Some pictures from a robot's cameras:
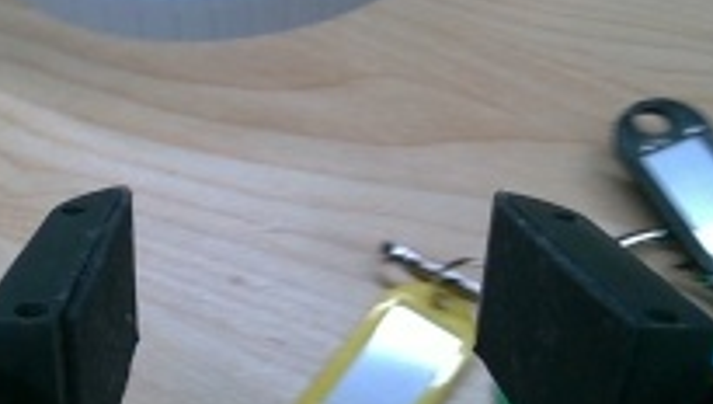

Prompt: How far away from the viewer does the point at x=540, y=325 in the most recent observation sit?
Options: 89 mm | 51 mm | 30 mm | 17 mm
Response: 89 mm

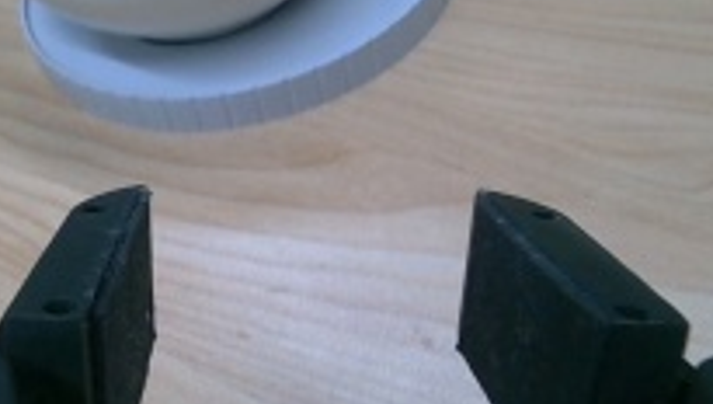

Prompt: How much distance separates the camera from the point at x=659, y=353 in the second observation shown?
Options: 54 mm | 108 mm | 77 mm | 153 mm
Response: 77 mm

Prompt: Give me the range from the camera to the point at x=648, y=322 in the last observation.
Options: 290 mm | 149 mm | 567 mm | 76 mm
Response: 76 mm

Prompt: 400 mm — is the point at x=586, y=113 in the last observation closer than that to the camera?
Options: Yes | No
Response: Yes

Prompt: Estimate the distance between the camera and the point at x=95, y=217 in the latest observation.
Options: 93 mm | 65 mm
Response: 93 mm

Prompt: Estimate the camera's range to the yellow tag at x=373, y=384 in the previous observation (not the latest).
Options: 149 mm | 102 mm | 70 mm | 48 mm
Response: 149 mm

